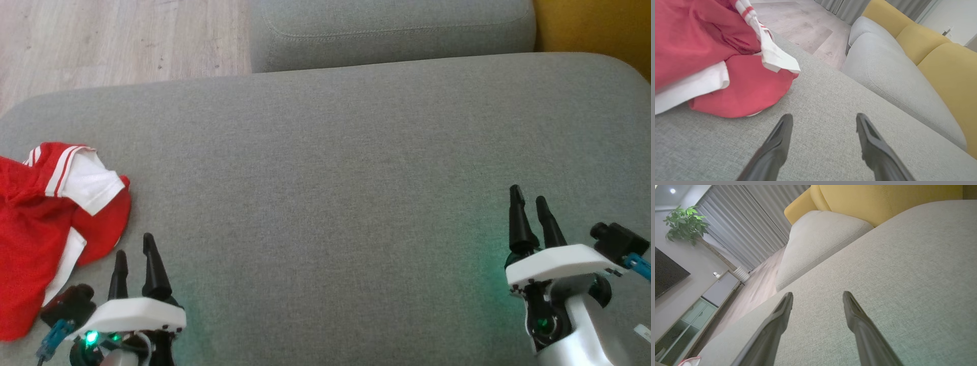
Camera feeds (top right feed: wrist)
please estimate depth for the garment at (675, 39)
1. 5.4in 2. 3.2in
1
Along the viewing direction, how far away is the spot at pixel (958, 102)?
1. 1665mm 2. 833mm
2
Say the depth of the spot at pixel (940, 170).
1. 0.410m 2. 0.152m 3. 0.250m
3
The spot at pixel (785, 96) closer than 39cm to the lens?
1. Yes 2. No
1
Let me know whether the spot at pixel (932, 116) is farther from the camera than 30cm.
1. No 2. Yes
2
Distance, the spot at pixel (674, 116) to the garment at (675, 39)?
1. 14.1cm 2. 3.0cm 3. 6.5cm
3
